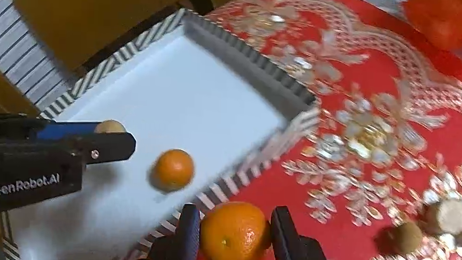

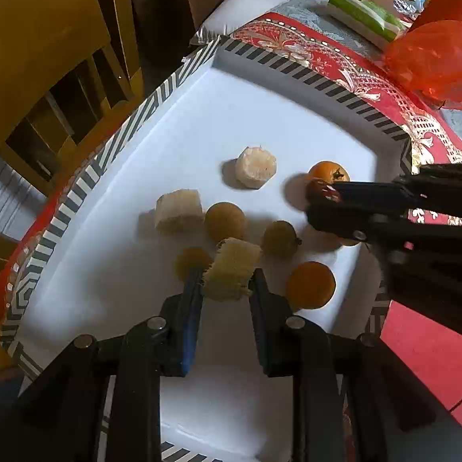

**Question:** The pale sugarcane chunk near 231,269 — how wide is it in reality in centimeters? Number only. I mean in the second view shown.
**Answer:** 1.8

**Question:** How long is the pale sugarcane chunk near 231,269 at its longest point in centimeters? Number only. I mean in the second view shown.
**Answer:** 3.0

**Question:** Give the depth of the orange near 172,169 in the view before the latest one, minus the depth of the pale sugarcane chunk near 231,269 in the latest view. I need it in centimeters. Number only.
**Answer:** 11.4

